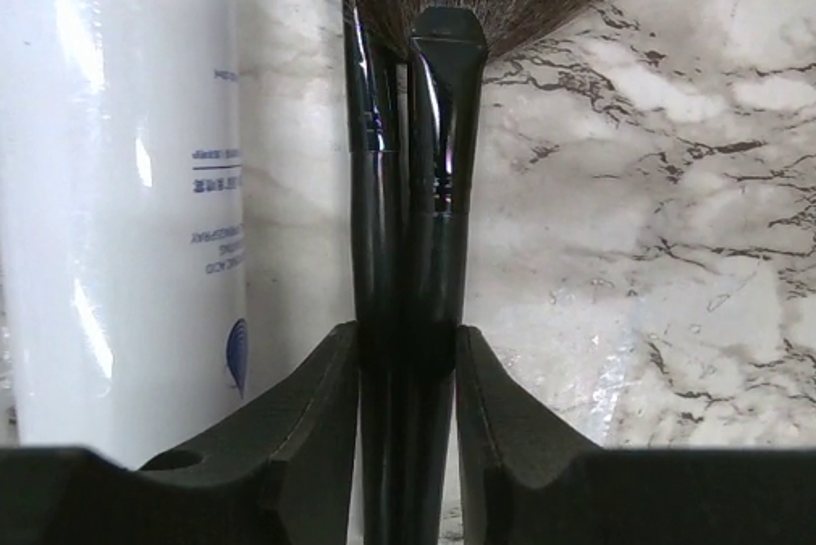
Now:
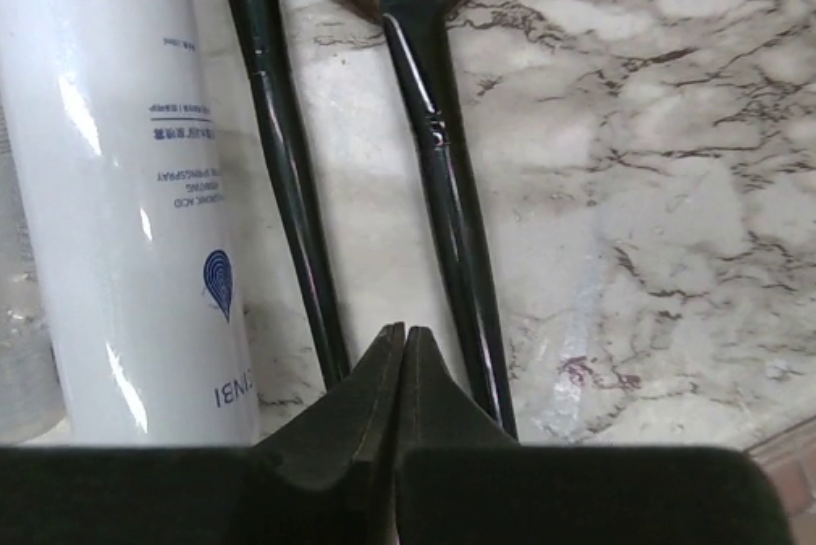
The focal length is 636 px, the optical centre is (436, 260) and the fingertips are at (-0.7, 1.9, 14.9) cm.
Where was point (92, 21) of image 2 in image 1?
[122, 40]
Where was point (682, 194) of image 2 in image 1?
[725, 294]
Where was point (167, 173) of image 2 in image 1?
[202, 233]
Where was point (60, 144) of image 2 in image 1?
[66, 184]
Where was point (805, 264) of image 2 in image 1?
out of view
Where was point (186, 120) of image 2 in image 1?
[227, 168]
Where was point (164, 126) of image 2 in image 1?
[205, 177]
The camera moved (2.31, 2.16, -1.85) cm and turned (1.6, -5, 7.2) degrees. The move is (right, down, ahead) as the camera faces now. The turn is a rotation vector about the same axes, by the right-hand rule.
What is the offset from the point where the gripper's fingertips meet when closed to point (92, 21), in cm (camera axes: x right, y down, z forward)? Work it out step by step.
In image 1: (122, 40)
Lens distortion: small
Without the rotation = (122, 40) rotated by (-1.6, 5, -7.2) degrees = (168, 103)
Parallax in y = 103 - 21 = 82 px
Pixels from centre = 103 - 260 = -157 px
Depth = (focal length * move down - pixels from centre * move ahead) / parallax = (636 * 2.16 - (-157) * (-1.85)) / 82 = (1373.76 - 290.45) / 82 = 1083.31 / 82 = 13.2 cm
Right of the camera = (x - centre x) * depth / focal length = (92 - 436) * 13.2 / 636 = -7.1 cm
Down from the camera = (y - centre y) * depth / focal length = (21 - 260) * 13.2 / 636 = -5.0 cm
From the fingertips = (right, down, depth) - fingertips = (-7.1, -5.0, 13.2) - (-0.7, 1.9, 14.9) = (-6.4, -6.9, -1.7) cm
If I closed now, would that point be between the fingertips? no
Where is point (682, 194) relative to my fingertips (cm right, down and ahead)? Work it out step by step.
In image 1: (725, 294)
Lens distortion: small
Without the rotation = (725, 294) rotated by (-1.6, 5, -7.2) degrees = (798, 272)
Parallax in x = 798 - 682 = 116 px
Pixels from centre = 798 - 436 = 362 px
Depth = (focal length * move right - pixels from centre * move ahead) / parallax = (636 * 2.31 - 362 * (-1.85)) / 116 = (1469.16 - (-669.7)) / 116 = 2138.86 / 116 = 18.4 cm
Right of the camera = (x - centre x) * depth / focal length = (682 - 436) * 18.4 / 636 = 7.1 cm
Down from the camera = (y - centre y) * depth / focal length = (194 - 260) * 18.4 / 636 = -1.9 cm
From the fingertips = (right, down, depth) - fingertips = (7.1, -1.9, 18.4) - (-0.7, 1.9, 14.9) = (7.8, -3.8, 3.5) cm
If I closed now, would that point be between the fingertips? no
